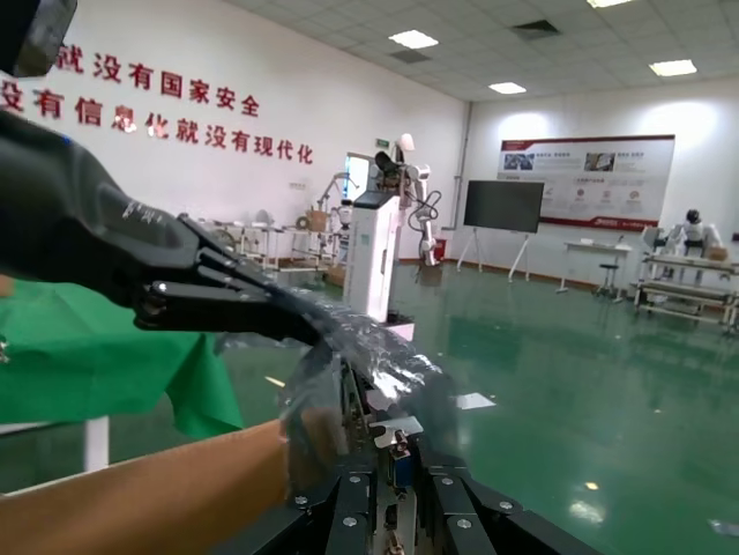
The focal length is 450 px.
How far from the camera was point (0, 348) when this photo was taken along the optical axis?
0.63 m

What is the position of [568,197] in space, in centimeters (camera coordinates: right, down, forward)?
(300.3, -127.1, 687.6)

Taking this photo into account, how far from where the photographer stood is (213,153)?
5.58 m

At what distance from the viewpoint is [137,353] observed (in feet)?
2.49

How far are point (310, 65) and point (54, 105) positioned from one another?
3.11m

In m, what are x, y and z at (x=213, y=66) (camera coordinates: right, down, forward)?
(-1.910, -2.571, 5.400)

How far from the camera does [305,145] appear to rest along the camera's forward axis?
6321mm

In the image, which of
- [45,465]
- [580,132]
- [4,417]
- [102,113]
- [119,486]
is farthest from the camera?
[580,132]

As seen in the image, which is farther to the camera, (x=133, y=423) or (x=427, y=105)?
(x=427, y=105)

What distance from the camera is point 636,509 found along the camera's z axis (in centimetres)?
176.2

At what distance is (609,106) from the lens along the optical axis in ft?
21.59

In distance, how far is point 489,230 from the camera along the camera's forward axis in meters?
7.53

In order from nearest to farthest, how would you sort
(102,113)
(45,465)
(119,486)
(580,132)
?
(119,486) < (45,465) < (102,113) < (580,132)

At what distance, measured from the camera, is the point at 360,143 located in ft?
22.55

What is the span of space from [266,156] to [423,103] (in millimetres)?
3009

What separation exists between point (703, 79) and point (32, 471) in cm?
777.7

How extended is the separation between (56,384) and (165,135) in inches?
207.49

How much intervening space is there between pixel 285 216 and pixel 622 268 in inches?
188.39

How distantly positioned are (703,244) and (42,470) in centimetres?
670.5

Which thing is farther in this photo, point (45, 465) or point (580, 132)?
point (580, 132)

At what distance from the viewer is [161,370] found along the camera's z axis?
795 millimetres

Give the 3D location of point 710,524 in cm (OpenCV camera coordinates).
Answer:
(129.8, 93.4, 171.6)

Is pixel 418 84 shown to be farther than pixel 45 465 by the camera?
Yes
